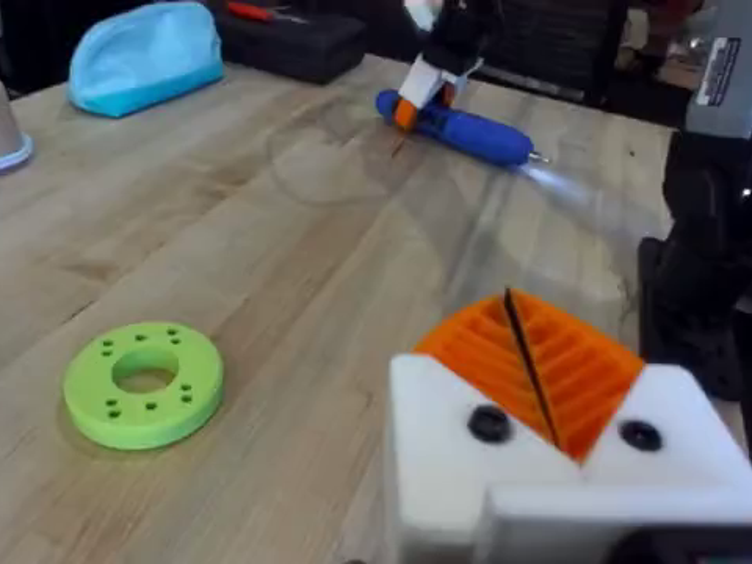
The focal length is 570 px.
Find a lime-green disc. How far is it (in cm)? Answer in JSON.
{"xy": [132, 422], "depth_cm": 30.7}
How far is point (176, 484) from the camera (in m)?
0.303
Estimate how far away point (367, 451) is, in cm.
33.5
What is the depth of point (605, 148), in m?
0.766
